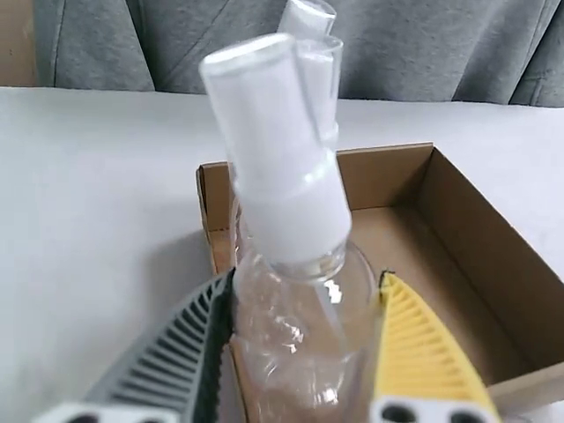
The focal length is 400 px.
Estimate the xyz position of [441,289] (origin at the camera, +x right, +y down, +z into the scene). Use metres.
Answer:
(0.108, 0.053, 0.273)

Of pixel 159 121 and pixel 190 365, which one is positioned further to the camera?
pixel 159 121

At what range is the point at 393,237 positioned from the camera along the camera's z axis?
30.6 cm

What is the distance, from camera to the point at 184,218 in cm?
30.5

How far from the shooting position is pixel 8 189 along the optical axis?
12.32 inches

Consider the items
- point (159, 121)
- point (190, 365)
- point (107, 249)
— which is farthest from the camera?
point (159, 121)

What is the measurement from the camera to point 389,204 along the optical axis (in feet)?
1.075

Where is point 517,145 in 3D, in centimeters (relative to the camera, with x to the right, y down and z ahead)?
(23.8, -6.8, 40.6)

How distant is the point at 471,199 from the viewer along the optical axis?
272 mm

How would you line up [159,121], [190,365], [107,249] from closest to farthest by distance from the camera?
[190,365] → [107,249] → [159,121]

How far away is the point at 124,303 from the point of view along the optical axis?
0.247 metres

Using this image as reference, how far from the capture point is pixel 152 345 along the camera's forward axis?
91 millimetres

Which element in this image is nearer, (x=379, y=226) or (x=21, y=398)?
(x=21, y=398)

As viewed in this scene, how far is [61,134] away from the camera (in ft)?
1.206

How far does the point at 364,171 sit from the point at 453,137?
0.547ft

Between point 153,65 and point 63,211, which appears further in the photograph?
point 153,65

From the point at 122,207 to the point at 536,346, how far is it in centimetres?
29.1

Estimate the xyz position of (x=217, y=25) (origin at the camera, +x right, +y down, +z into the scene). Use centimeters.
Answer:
(-6.5, -18.2, 39.0)

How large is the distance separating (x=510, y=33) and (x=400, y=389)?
17.47 inches

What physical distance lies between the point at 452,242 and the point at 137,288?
22.3 cm

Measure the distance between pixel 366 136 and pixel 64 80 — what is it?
323 mm

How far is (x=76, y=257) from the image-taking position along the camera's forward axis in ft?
0.880

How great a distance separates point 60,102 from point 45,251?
0.204 metres
